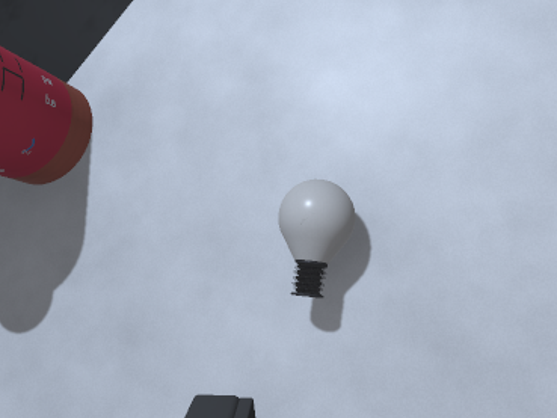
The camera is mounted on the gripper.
<question>What depth does the camera see the point at [310, 207] at?</question>
<answer>Roughly 21.1 cm</answer>
<question>What's the range from the camera to the bulb located at [314, 230]?</question>
<answer>Roughly 21.0 cm</answer>
<question>Estimate depth: the point at [444, 124].</question>
<answer>Roughly 22.8 cm</answer>
<question>For this image, is the camera closer to the point at [447, 124] or not, when compared with the point at [40, 133]?</question>
<answer>Yes</answer>
<question>From this vantage point, how far off is the point at [397, 86]?</question>
<answer>Roughly 24.0 cm</answer>
<question>What's the distance to the point at [477, 189] from the camera position?</question>
<answer>Roughly 21.8 cm</answer>
